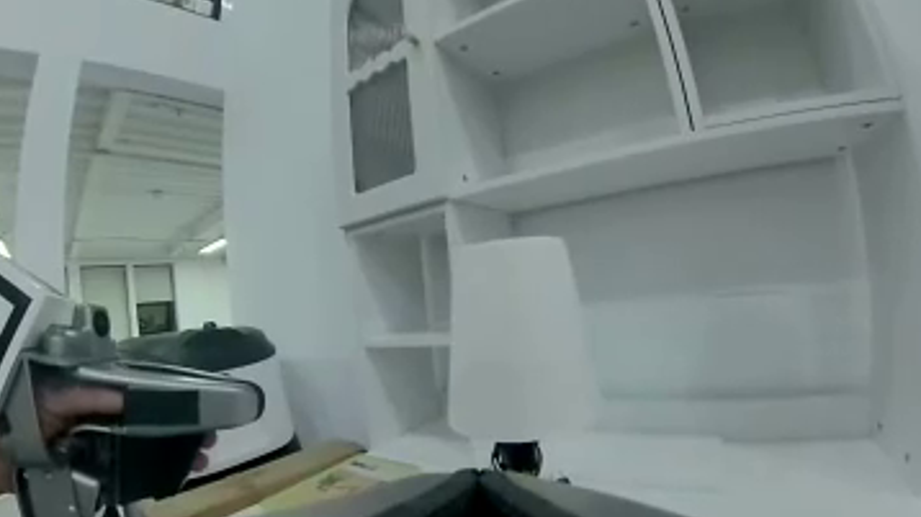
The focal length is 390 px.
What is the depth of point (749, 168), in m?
0.608
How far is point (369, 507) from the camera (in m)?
0.082
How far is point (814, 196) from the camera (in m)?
0.560
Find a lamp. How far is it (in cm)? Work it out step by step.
Pixel: (510, 348)
Endpoints: (451, 356), (587, 356)
Apparent span = 587 − 451 = 136 px
Actual span ≈ 12.5 cm
Depth = focal length × actual span / apparent span = 390 × 12.5 / 136 = 35.8 cm
